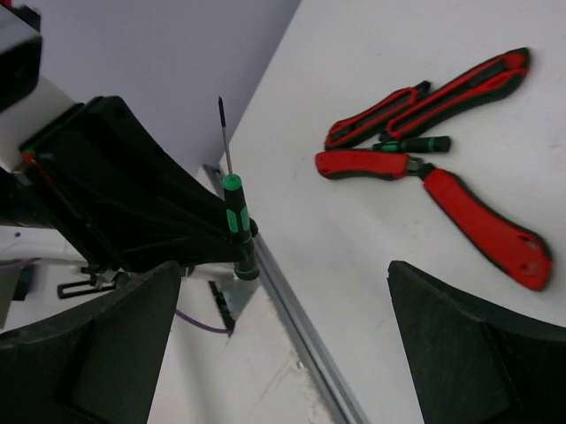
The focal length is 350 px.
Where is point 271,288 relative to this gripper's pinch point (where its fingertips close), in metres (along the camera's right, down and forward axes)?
(-0.022, 0.089, 0.376)

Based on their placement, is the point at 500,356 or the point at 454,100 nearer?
the point at 500,356

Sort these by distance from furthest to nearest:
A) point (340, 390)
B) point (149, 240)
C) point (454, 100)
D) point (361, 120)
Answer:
point (361, 120) → point (340, 390) → point (454, 100) → point (149, 240)

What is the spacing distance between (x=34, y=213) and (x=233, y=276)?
1.314ft

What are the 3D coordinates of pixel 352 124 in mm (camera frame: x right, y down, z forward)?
(83, -115, 444)

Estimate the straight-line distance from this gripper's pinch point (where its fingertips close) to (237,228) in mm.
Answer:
59

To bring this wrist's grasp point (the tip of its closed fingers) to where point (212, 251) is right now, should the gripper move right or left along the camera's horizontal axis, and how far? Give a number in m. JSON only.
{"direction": "left", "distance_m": 0.043}

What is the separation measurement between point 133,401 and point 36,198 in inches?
5.47

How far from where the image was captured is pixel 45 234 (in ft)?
1.522

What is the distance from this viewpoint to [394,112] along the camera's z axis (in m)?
0.394

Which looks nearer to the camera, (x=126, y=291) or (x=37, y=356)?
(x=37, y=356)

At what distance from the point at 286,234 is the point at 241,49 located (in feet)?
1.358

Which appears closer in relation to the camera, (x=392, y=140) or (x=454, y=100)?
(x=454, y=100)

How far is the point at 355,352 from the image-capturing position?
384mm

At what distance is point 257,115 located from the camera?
0.680m

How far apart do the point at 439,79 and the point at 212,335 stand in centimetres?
53.0

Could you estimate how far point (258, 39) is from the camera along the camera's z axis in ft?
2.301

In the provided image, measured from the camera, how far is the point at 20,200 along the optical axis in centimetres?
21.8

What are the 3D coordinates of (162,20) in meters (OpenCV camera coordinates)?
(-0.226, -0.350, 0.622)

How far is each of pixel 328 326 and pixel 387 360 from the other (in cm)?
8.9

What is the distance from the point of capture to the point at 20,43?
0.528ft

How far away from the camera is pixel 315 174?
19.91 inches

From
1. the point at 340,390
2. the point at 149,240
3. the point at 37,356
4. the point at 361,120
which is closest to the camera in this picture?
the point at 37,356

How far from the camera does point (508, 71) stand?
305mm

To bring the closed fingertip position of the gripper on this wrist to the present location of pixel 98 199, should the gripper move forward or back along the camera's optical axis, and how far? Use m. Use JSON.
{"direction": "forward", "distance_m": 0.042}

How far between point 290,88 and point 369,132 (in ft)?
0.772

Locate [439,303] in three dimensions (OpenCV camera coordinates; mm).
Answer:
(43, 25, 98)
